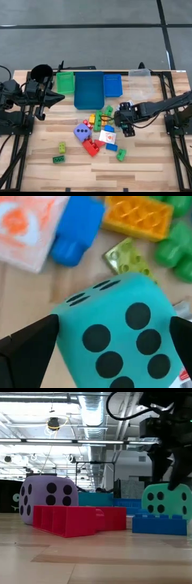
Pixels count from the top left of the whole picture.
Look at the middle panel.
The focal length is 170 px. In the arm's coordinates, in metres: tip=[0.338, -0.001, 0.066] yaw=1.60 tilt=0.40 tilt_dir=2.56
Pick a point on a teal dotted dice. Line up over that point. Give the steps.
Teal dotted dice: pixel (119, 329)
Going straight down, the gripper lands at: (115, 322)
Gap right in the image ≈ 0.001 m
Gap up in the image ≈ -0.003 m
Image right, in the arm's axes = (cos(yaw), sin(yaw)) = (cos(1.60), sin(1.60)) = (-0.029, 1.000)
Image up, in the arm's axes = (-sin(yaw), cos(yaw)) = (-1.000, -0.029)
Move = gap right * image right + gap up * image up = 0.001 * (-0.029, 1.000) + (-0.003) * (-1.000, -0.029) = (0.003, 0.001) m
Target = tip + move = (0.338, -0.001) + (0.003, 0.001) = (0.341, 0.000) m
Distance to move = sqrt(0.003^2 + 0.001^2) = 0.003 m
Lined up already (within 0.02 m)? 0.003 < 0.02, so yes
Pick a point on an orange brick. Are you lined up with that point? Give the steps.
Orange brick: pixel (137, 217)
Going straight down, the gripper lands at: (115, 322)
Gap right in the image ≈ 0.040 m
Gap up in the image ≈ 0.088 m
Image right, in the arm's axes = (cos(yaw), sin(yaw)) = (cos(1.60), sin(1.60)) = (-0.029, 1.000)
Image up, in the arm's axes = (-sin(yaw), cos(yaw)) = (-1.000, -0.029)
Move = gap right * image right + gap up * image up = 0.040 * (-0.029, 1.000) + 0.088 * (-1.000, -0.029) = (-0.089, 0.037) m
Target = tip + move = (0.338, -0.001) + (-0.089, 0.037) = (0.249, 0.036) m
Distance to move = sqrt((-0.089)^2 + 0.037^2) = 0.096 m
Lined up (within 0.02 m)? 0.096 >= 0.02, so no
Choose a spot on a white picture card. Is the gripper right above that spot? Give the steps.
White picture card: pixel (15, 225)
Going straight down, the gripper lands at: (115, 322)
Gap right in the image ≈ -0.068 m
Gap up in the image ≈ 0.073 m
Image right, in the arm's axes = (cos(yaw), sin(yaw)) = (cos(1.60), sin(1.60)) = (-0.029, 1.000)
Image up, in the arm's axes = (-sin(yaw), cos(yaw)) = (-1.000, -0.029)
Move = gap right * image right + gap up * image up = -0.068 * (-0.029, 1.000) + 0.073 * (-1.000, -0.029) = (-0.071, -0.070) m
Target = tip + move = (0.338, -0.001) + (-0.071, -0.070) = (0.267, -0.071) m
Distance to move = sqrt((-0.071)^2 + (-0.070)^2) = 0.100 m
Lined up (within 0.02 m)? 0.100 >= 0.02, so no
